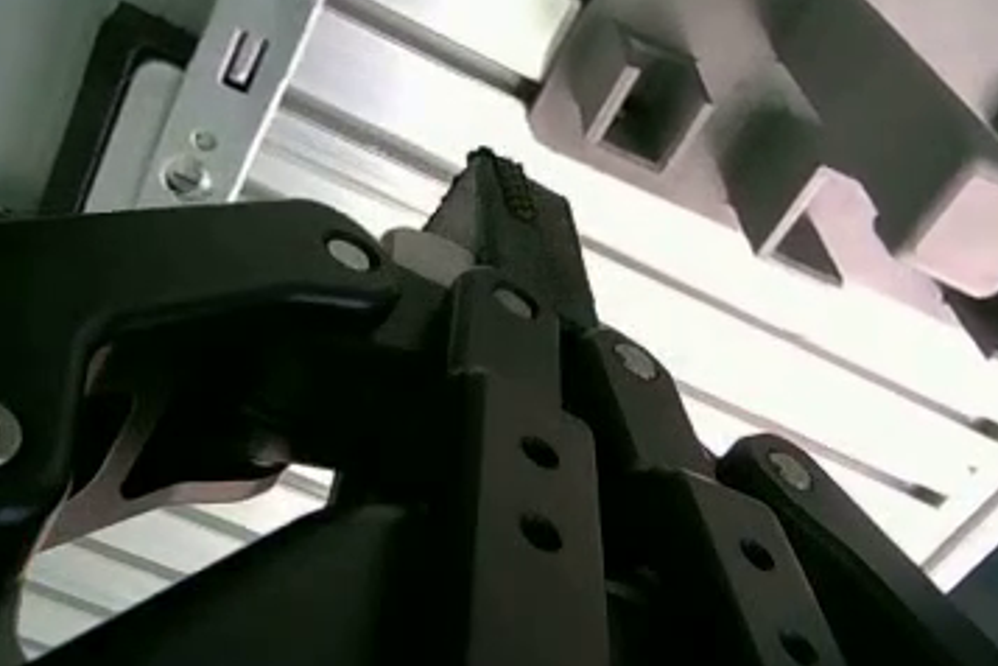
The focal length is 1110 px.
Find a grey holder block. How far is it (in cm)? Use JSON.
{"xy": [968, 211], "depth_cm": 23.4}
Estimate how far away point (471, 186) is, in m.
0.16
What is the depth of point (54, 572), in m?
0.50
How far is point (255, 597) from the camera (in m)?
0.08
